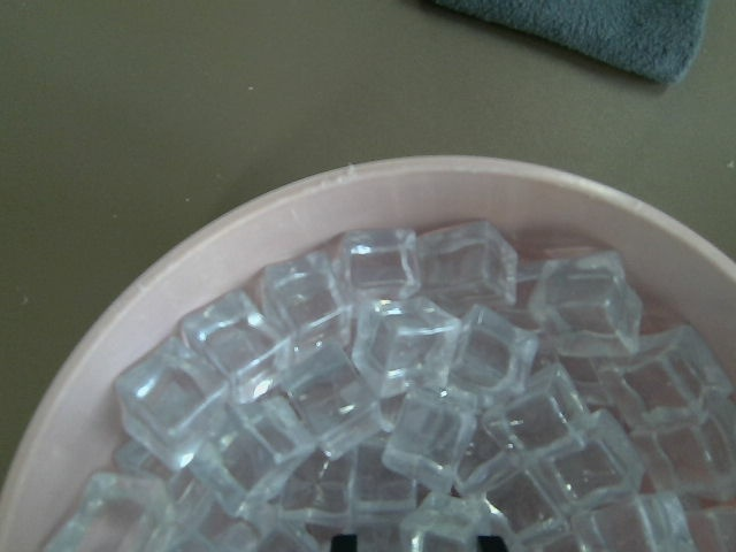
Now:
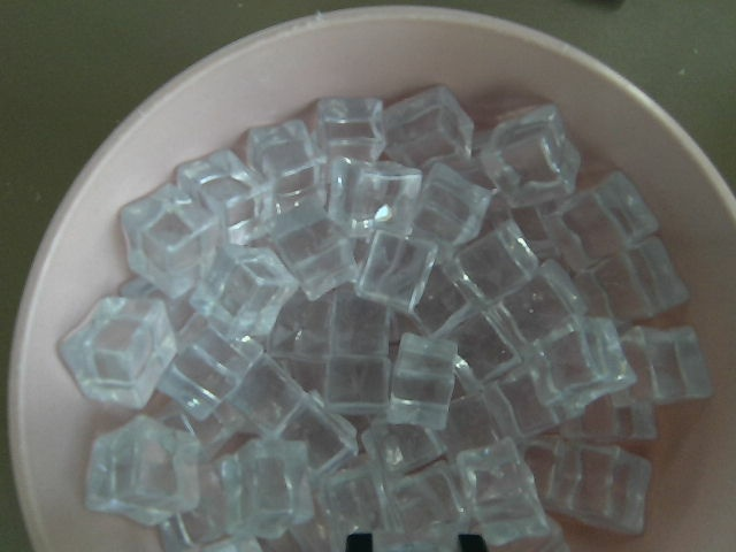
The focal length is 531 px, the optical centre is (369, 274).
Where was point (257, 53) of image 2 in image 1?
[277, 210]
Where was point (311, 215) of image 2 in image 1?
[331, 360]
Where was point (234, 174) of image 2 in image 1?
[245, 316]
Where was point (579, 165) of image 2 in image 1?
[640, 310]
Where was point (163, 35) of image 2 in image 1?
[169, 117]
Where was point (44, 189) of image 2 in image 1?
[36, 288]
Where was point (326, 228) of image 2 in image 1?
[348, 375]
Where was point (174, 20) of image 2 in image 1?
[181, 101]
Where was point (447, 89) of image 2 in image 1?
[491, 224]
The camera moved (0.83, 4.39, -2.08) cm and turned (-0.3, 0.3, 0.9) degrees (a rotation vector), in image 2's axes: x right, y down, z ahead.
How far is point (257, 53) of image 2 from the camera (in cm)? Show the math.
In image 1: (277, 210)
Lens distortion: small
Corrected for the turn = (277, 210) rotated by (0.3, -0.3, -0.9) degrees = (273, 209)
Parallax in y = 209 - 53 = 156 px
Pixels from centre = 209 - 274 = -65 px
Depth = (focal length * move down - pixels from centre * move ahead) / parallax = (531 * 4.39 - (-65) * (-2.08)) / 156 = (2331.09 - 135.2) / 156 = 2195.89 / 156 = 14.1 cm
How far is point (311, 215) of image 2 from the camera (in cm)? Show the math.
In image 1: (331, 360)
Lens distortion: small
Corrected for the turn = (331, 360) rotated by (0.3, -0.3, -0.9) degrees = (330, 358)
Parallax in y = 358 - 215 = 143 px
Pixels from centre = 358 - 274 = 84 px
Depth = (focal length * move down - pixels from centre * move ahead) / parallax = (531 * 4.39 - 84 * (-2.08)) / 143 = (2331.09 - (-174.72)) / 143 = 2505.81 / 143 = 17.5 cm
